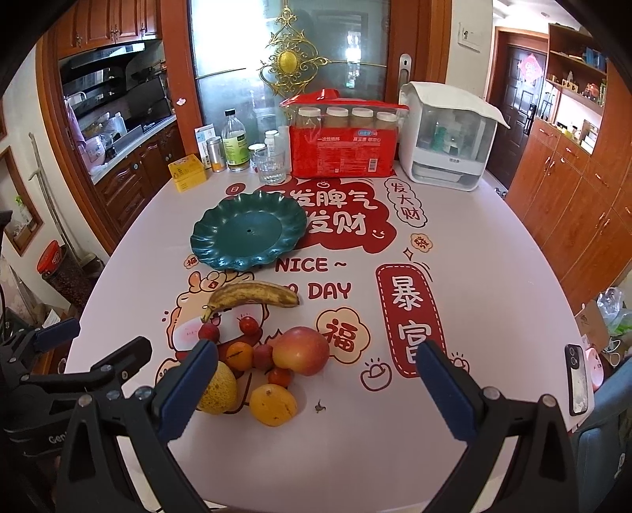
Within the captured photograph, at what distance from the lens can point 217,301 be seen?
350 mm

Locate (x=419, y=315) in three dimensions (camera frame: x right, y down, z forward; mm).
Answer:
(166, 71, 361)

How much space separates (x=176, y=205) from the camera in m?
0.579

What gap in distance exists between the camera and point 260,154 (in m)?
0.655

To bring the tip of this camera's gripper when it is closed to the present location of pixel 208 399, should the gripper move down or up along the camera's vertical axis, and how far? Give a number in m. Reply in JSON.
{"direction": "down", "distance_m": 0.112}

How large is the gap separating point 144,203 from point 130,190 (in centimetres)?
17.4

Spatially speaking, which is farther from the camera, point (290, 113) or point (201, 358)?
point (290, 113)

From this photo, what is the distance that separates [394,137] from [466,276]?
1.297 feet

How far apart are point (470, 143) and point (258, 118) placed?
0.651 meters

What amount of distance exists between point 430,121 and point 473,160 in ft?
0.562

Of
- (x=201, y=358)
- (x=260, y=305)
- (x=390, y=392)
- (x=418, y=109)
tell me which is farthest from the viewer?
(x=418, y=109)

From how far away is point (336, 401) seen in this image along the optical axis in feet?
0.923

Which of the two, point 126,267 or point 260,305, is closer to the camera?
point 260,305

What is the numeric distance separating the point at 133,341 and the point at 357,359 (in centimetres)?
27.8

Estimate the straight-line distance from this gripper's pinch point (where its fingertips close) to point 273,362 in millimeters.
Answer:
185

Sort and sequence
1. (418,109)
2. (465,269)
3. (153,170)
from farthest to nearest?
(153,170) > (418,109) > (465,269)

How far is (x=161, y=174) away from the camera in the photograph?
151.4cm

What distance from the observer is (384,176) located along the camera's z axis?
25.07 inches

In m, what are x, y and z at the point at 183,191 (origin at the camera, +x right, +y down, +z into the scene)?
(-0.403, -0.242, 0.624)

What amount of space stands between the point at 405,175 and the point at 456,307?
46.0cm

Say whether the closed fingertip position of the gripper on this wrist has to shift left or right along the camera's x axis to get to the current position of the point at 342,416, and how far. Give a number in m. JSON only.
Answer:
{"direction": "right", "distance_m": 0.031}

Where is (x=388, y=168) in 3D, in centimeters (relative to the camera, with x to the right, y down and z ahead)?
(20.2, -29.2, 61.8)

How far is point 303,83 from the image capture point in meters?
0.568

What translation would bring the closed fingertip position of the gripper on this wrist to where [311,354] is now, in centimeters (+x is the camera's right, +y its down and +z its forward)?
(-0.7, 5.9, 13.8)

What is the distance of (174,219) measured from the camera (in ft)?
1.756

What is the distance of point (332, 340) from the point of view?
1.110ft

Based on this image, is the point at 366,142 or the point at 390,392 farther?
the point at 366,142
